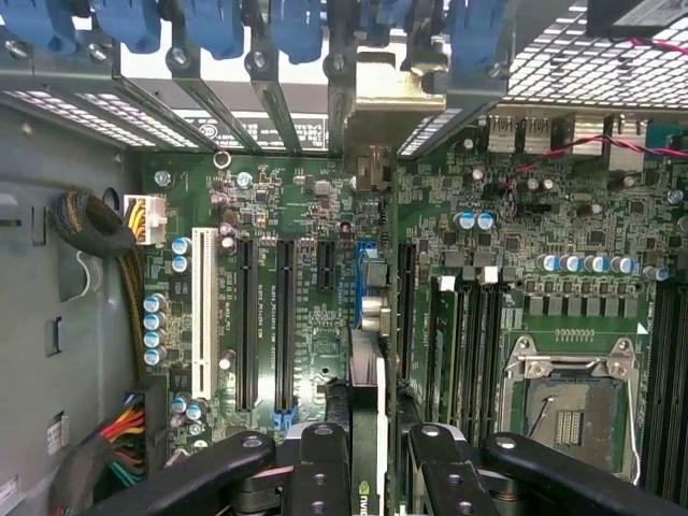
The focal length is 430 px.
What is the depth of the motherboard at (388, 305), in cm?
23.1
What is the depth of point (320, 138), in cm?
18.1
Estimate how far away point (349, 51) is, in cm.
10.8
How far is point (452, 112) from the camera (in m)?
0.128
